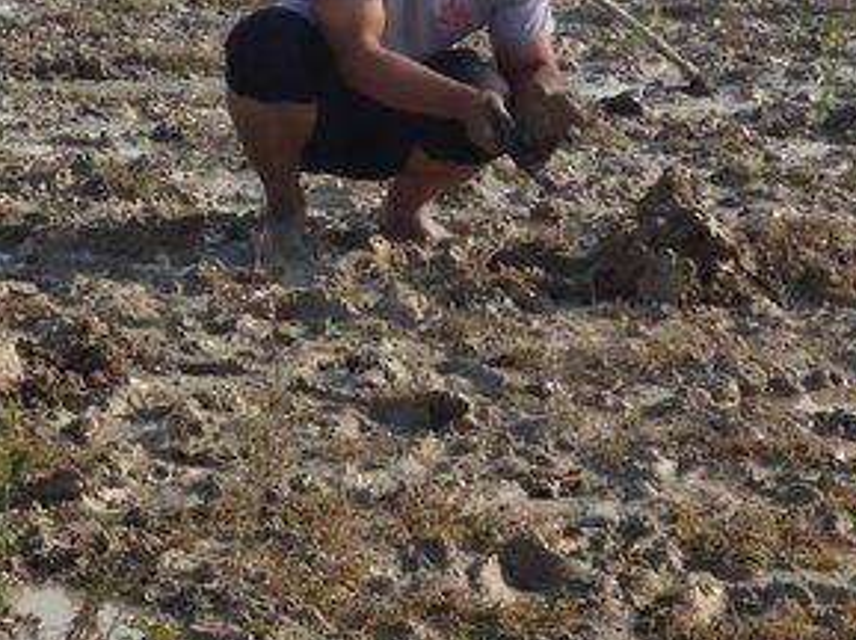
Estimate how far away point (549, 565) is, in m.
3.08
